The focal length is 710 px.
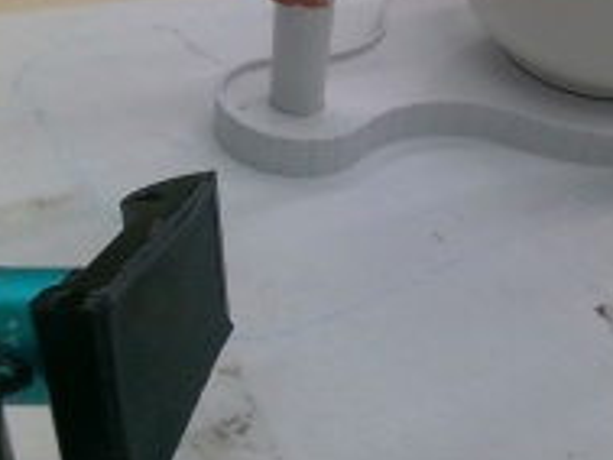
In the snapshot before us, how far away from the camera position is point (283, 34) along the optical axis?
0.781 ft

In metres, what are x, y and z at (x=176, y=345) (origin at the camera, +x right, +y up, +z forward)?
(-0.015, -0.014, 0.088)

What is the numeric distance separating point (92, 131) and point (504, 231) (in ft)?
0.487

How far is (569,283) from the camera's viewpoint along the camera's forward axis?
0.220 m

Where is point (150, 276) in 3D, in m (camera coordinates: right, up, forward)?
(-0.017, -0.005, 0.081)

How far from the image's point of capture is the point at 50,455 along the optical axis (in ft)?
0.538

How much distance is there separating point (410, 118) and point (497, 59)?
0.064 m

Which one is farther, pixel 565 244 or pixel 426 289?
pixel 565 244

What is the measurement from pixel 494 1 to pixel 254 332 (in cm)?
16.4

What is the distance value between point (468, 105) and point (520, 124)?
0.022 meters

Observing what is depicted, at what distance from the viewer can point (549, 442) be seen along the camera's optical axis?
0.176 m

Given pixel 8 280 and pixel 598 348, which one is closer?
pixel 8 280

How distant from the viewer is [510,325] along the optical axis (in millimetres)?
205

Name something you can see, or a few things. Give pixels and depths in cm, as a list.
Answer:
- white stand (475, 121): 27.4 cm

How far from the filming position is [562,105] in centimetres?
27.7

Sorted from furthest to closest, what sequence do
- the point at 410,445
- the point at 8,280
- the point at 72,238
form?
the point at 72,238, the point at 410,445, the point at 8,280

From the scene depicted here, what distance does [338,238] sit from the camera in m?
0.228

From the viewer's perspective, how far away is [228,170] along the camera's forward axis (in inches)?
9.77
